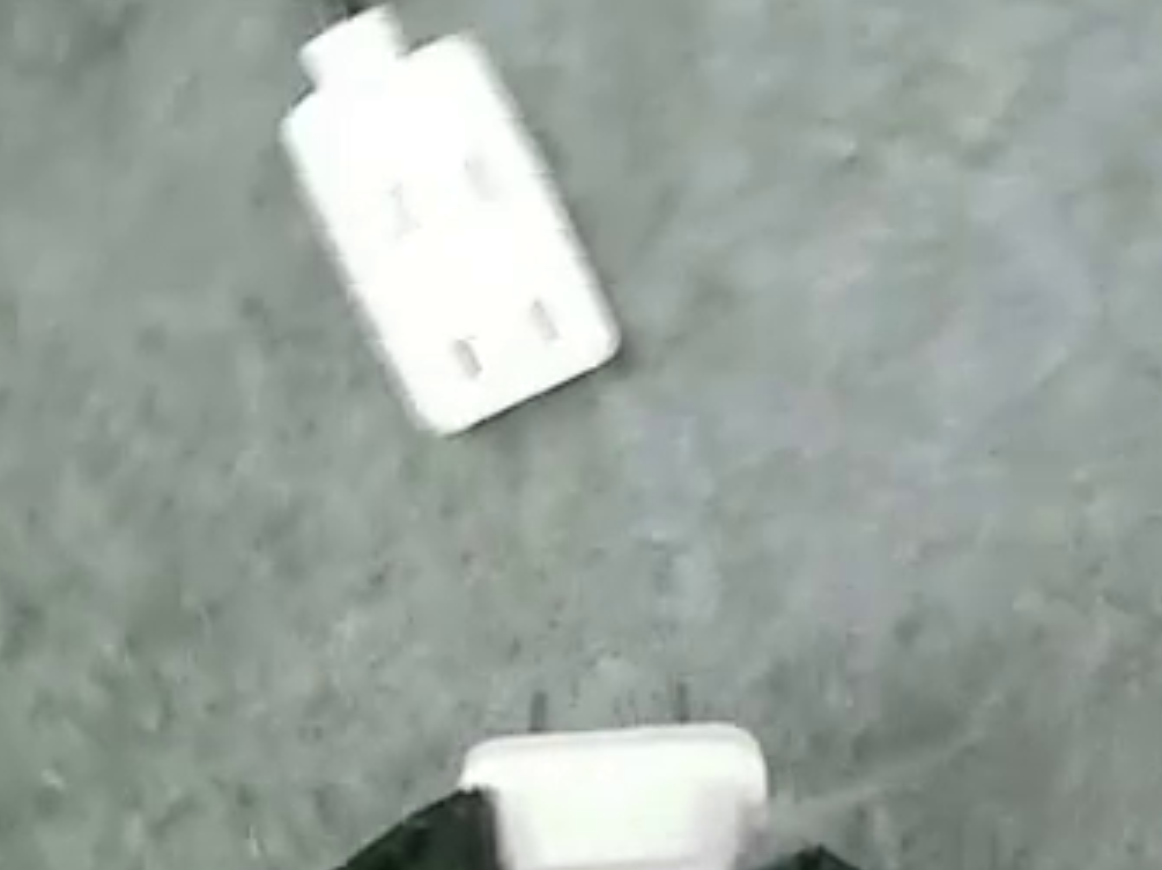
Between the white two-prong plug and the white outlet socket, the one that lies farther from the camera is the white outlet socket.
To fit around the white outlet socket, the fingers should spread 3 cm.
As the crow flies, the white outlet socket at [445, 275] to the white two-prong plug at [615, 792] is 11 cm.
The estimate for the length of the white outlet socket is 6 cm.
